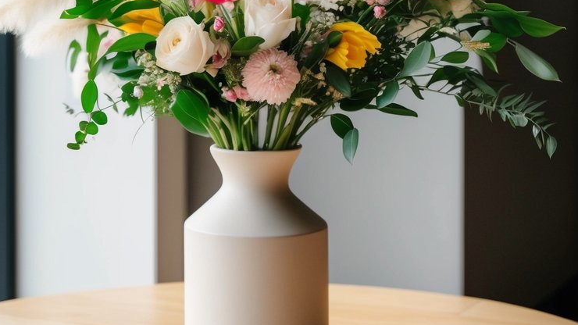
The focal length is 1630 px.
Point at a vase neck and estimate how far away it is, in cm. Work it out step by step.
Location: (255, 168)
Edges: (216, 163), (290, 170)
Size in the image = √((290 − 216)² + (170 − 163)²) = 74 px
Actual size ≈ 6.9 cm
Distance = focal length × actual size ÷ size in the image = 1630 × 6.9 ÷ 74 = 152.0 cm
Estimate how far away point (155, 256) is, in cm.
205.6
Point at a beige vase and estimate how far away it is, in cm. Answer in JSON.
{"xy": [255, 267], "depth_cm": 148.9}
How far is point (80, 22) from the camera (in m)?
1.534
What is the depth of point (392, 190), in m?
2.025
